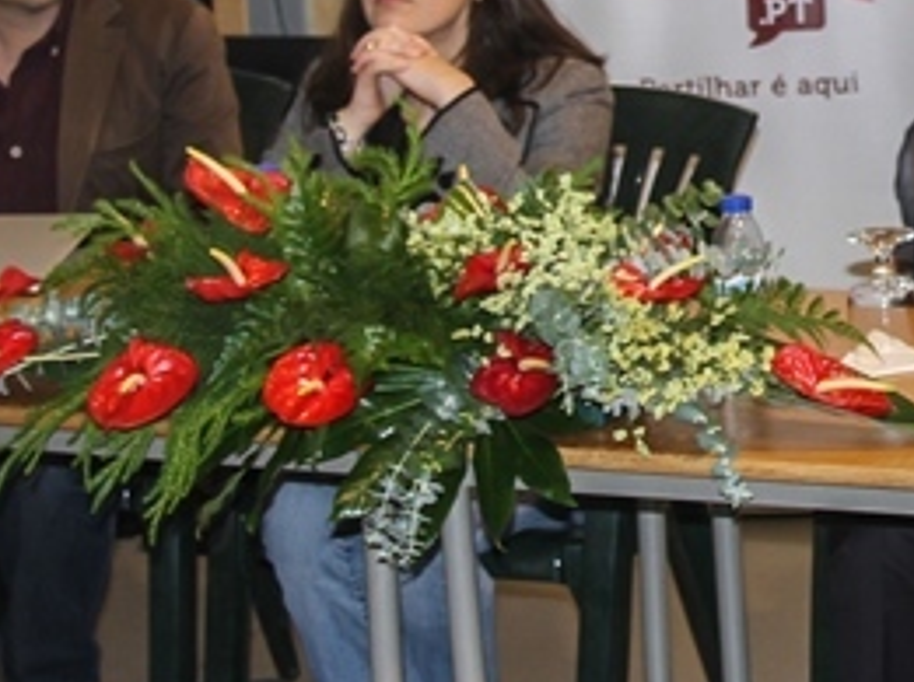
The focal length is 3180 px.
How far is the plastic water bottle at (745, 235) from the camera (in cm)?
322.7
